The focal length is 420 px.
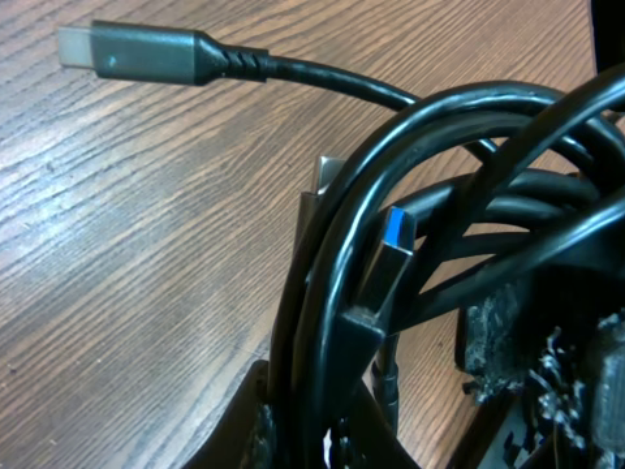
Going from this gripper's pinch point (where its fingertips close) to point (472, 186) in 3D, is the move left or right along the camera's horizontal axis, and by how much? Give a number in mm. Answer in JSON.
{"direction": "right", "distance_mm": 29}

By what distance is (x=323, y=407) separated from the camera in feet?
0.244

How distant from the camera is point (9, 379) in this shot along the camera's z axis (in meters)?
0.203

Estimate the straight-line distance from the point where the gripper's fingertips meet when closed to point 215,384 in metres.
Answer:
0.177

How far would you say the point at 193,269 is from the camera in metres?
0.253

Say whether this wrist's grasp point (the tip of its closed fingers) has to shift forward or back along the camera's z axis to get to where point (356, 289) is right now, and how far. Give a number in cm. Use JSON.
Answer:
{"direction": "back", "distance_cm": 2.2}

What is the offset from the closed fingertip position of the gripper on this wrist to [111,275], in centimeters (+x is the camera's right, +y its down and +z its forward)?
(-10.9, -1.1, 13.5)

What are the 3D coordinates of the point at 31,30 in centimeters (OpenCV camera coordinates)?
(-15.0, -10.9, 22.3)

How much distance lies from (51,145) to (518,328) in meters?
0.236

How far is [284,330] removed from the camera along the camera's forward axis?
7.8 centimetres

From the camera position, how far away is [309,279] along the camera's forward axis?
75 mm

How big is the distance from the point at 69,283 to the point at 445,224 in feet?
0.692

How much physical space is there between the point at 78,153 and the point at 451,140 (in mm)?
216

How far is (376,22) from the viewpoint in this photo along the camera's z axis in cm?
34.8

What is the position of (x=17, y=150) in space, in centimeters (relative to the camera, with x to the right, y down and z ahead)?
(-15.1, -4.3, 21.5)

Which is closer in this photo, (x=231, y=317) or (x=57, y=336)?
(x=57, y=336)

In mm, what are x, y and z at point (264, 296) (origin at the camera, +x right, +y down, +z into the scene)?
(-31, 40, 275)

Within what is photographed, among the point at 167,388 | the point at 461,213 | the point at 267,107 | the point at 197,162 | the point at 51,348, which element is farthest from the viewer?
the point at 267,107

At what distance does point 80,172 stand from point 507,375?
0.226 metres

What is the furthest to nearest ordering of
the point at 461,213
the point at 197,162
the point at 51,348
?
the point at 197,162
the point at 51,348
the point at 461,213

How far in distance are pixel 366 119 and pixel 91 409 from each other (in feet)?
0.873

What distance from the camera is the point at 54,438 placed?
0.689 ft

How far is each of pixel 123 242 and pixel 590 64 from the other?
0.571 m

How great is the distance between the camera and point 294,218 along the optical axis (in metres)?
0.291

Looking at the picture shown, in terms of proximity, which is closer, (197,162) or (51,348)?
(51,348)

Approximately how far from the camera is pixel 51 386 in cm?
21.2

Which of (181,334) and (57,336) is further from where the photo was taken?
(181,334)
